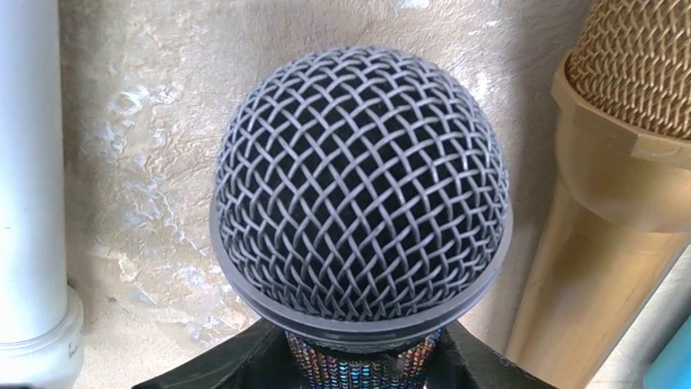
To line up with the gold microphone, the gripper must shift right.
The gold microphone appears at a camera distance of 7.0 cm.
